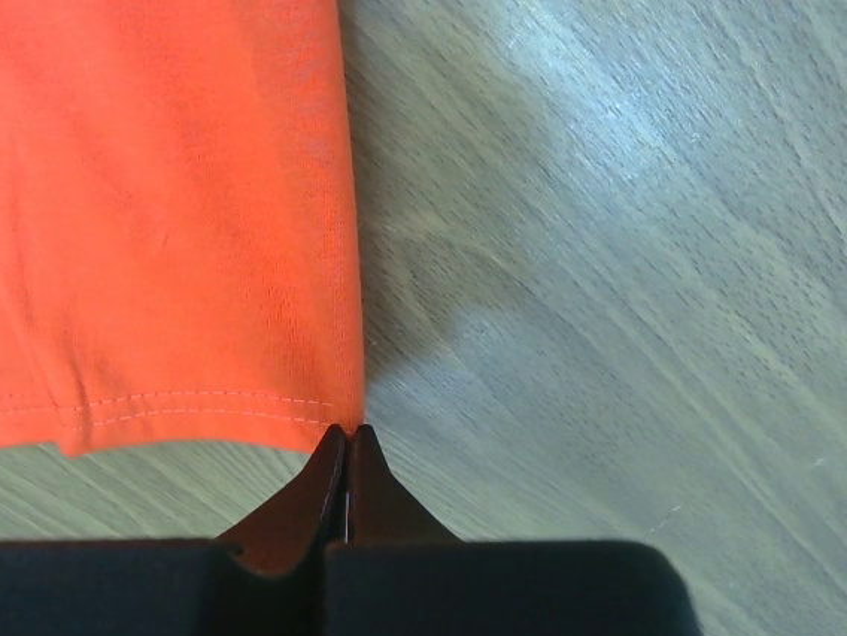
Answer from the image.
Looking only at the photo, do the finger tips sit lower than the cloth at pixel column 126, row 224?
Yes.
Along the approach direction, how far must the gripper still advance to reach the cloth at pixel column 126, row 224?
Close to 4.1 cm.
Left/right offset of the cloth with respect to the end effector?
5.7 cm left, approximately.
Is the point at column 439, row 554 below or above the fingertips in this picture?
In the picture, the point at column 439, row 554 is below the fingertips.
